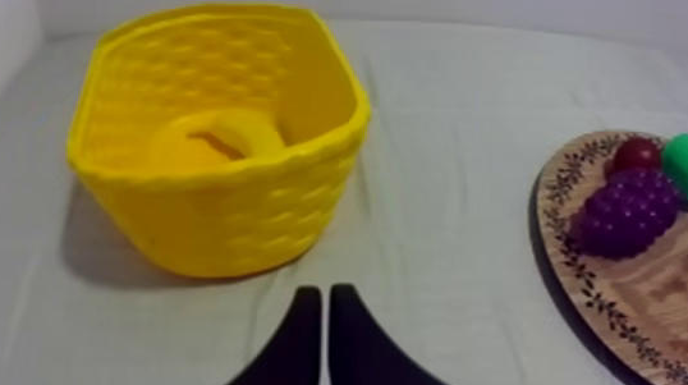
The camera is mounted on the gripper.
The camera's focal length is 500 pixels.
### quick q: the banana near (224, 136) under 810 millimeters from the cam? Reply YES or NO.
YES

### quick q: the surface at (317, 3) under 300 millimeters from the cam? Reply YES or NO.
NO

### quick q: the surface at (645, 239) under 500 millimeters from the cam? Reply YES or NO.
YES

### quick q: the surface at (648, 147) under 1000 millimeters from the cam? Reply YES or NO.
YES

